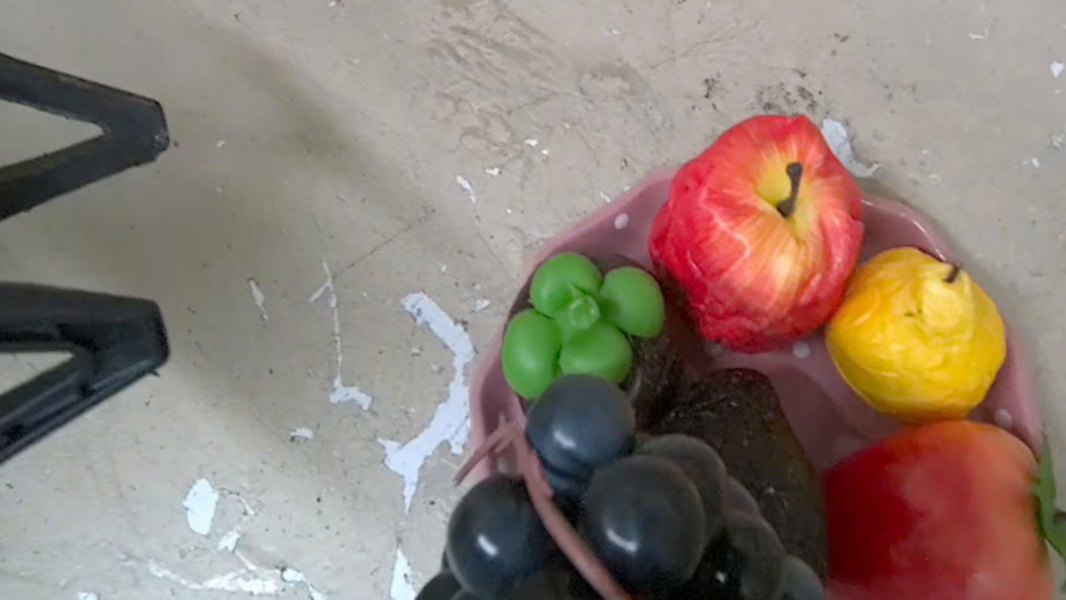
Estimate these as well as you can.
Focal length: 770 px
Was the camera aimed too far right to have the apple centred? no
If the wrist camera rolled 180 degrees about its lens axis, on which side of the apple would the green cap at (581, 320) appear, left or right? right
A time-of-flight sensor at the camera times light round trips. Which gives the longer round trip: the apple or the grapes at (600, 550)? the apple
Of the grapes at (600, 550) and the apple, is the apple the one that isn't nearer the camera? yes
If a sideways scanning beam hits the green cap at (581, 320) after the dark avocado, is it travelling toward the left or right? left
